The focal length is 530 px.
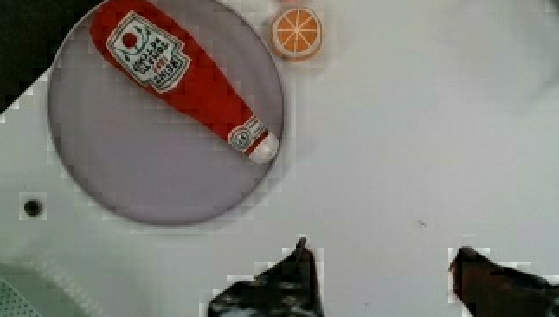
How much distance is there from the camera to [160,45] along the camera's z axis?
20.12 inches

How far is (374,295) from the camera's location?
22.80 inches

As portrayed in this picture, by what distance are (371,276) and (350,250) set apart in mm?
36

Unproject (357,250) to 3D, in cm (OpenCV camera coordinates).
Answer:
(8.5, 10.0, 58.1)

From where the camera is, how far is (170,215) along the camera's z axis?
56.6cm

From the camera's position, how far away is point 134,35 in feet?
1.674

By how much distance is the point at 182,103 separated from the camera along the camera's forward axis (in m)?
0.522

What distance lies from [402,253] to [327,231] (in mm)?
86

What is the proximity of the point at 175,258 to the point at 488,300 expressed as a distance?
0.459m

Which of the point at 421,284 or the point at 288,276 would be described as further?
the point at 421,284

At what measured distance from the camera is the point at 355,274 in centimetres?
57.9

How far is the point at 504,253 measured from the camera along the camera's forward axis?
58.6cm

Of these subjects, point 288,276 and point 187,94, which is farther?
point 187,94

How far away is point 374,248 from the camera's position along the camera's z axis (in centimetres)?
58.1

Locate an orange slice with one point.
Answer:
(296,32)

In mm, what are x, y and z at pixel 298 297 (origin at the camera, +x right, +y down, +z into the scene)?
(4, 32, 122)

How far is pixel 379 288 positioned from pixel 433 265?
6.4cm
